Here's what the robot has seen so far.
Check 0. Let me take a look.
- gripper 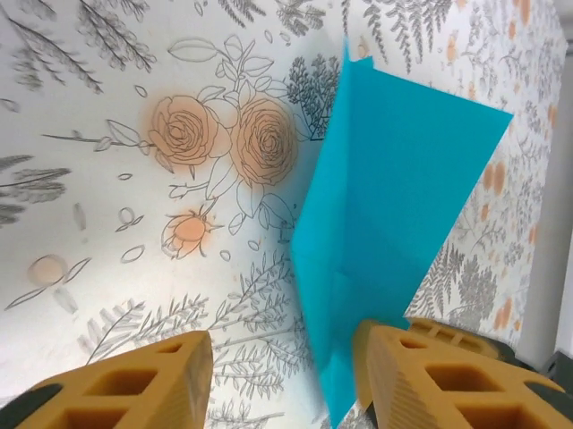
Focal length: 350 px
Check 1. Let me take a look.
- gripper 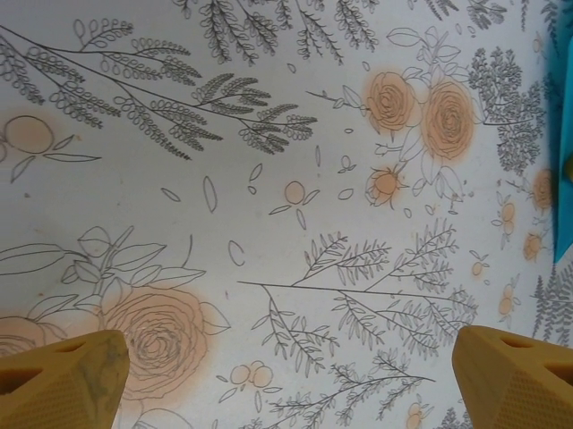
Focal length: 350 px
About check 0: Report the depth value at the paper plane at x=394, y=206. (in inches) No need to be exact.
6 inches.
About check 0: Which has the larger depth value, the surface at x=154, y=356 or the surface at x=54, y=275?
The surface at x=54, y=275.
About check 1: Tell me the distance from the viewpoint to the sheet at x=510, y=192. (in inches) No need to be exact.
8 inches.
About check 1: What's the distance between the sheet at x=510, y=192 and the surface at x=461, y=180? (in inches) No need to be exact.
2 inches.
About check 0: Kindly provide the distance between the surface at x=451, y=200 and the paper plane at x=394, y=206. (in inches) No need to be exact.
1 inch.
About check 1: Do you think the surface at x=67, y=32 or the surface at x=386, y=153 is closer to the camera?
The surface at x=67, y=32.
